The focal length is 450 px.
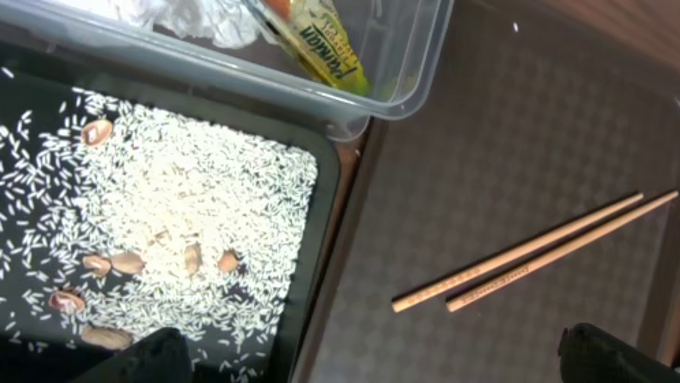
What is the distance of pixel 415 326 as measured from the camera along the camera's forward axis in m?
0.329

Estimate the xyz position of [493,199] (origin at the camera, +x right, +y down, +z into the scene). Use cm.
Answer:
(12.2, 0.6, 34.3)

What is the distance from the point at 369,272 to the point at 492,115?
0.156m

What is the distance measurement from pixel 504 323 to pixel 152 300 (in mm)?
259

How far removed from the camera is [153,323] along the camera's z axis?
295 millimetres

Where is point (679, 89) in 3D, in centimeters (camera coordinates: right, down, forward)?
(30.5, -9.1, 37.4)

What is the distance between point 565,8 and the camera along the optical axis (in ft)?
1.185

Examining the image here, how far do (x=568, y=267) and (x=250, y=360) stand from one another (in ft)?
0.857

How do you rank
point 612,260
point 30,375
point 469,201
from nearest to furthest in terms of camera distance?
1. point 30,375
2. point 469,201
3. point 612,260

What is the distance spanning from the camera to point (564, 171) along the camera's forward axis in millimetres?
356

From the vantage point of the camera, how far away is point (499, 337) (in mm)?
343

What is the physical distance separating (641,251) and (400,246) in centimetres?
22.4

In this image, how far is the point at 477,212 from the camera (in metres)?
0.340

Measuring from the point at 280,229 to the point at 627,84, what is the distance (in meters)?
0.322

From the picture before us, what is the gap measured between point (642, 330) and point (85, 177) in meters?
0.451

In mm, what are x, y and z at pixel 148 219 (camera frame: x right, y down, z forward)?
(-123, 18, 294)

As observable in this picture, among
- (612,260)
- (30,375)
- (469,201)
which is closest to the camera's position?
(30,375)

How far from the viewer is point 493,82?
34.4 cm

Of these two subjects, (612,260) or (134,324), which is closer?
(134,324)

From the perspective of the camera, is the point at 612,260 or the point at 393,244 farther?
the point at 612,260

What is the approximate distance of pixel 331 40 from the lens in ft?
0.997

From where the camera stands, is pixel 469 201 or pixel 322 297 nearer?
pixel 322 297

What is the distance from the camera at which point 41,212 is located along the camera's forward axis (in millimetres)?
284
